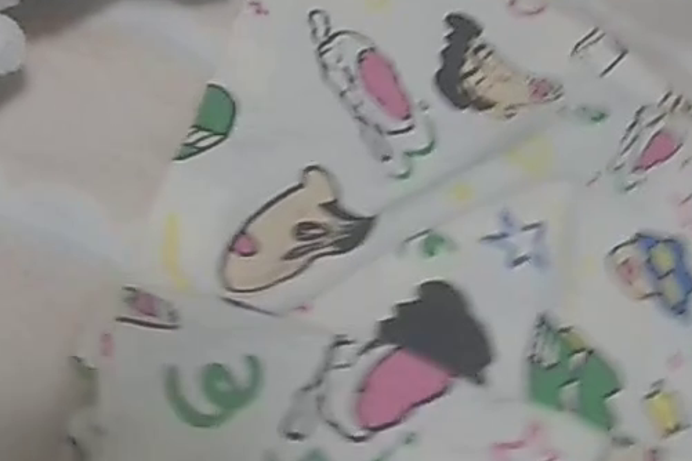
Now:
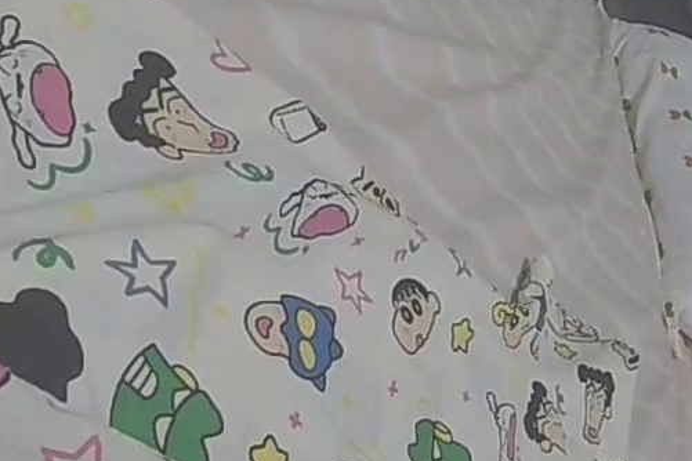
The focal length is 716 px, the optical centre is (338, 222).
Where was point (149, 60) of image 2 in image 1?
[455, 22]
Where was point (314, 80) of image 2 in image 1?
[594, 6]
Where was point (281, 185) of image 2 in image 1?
[617, 121]
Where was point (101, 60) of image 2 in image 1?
[411, 33]
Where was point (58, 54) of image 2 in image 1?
[373, 38]
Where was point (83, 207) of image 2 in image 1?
[458, 188]
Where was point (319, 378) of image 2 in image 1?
[685, 313]
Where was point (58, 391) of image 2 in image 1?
[482, 381]
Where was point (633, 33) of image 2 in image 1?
out of view
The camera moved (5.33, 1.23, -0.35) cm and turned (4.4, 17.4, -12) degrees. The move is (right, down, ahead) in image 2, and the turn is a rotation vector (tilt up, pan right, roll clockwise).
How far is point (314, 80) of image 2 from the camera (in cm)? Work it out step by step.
In image 1: (594, 6)
Lens distortion: too large to triangulate
Depth by eye: about 40.5 cm
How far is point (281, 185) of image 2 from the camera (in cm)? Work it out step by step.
In image 1: (617, 121)
Lens distortion: too large to triangulate
Depth by eye: about 31.4 cm
